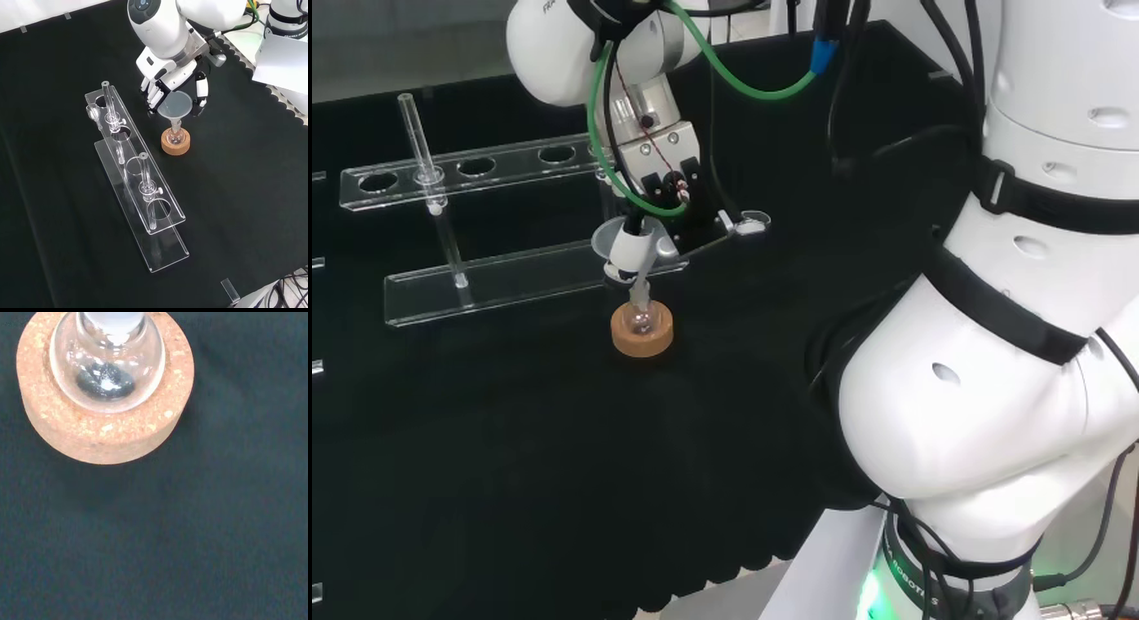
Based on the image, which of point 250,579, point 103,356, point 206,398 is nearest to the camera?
point 103,356

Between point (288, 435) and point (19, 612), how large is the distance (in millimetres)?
152

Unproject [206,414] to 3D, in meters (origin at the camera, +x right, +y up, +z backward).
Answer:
(0.027, 0.026, -0.258)

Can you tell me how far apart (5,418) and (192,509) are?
0.318 ft

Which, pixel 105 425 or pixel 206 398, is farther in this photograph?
pixel 206 398

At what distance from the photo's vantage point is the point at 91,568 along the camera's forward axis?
0.225m

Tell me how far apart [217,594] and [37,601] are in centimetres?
7.8

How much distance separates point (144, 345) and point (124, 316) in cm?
2.6

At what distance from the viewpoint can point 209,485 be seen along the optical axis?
24.6 centimetres

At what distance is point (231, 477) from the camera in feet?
0.817

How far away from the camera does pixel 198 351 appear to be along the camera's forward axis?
0.269 metres

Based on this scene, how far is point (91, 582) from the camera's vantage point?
0.223m

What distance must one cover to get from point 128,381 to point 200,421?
5.4cm

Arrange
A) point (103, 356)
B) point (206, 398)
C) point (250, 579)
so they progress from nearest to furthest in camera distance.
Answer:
1. point (103, 356)
2. point (250, 579)
3. point (206, 398)

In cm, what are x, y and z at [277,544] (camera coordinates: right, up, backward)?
(5.8, -3.7, -24.2)

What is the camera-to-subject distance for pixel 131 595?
0.224m

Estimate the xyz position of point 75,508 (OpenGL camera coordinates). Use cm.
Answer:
(-3.5, -1.9, -23.2)

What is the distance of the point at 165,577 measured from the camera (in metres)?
0.229

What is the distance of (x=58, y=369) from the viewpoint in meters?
0.217

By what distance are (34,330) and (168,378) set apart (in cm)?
6.2

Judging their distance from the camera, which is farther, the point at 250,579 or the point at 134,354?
the point at 250,579

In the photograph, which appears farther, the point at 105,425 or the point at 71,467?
the point at 71,467

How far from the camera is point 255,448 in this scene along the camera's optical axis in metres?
0.256
